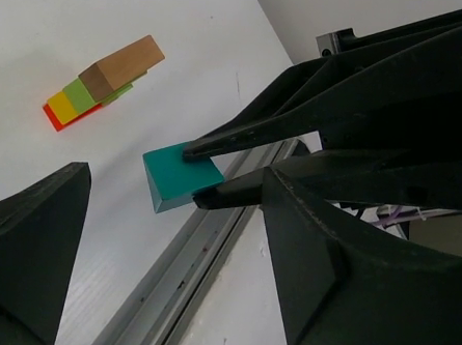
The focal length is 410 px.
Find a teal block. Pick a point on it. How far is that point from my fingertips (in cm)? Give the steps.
Where the fingertips would meet: pixel (172, 174), depth ≈ 14.9 cm
Teal block: pixel (173, 177), depth ≈ 16.7 cm
Ahead = object depth − fingertip depth = 16.7 − 14.9 = 1.8 cm
Right of the fingertips ≈ 0.0 cm
Down from the fingertips ≈ 0.3 cm
Straight-line distance = √(ahead² + right² + down²) = √(1.8² + 0.0² + 0.3²) = 1.8 cm
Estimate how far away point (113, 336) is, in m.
0.330
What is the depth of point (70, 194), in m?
0.127
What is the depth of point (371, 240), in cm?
7.8
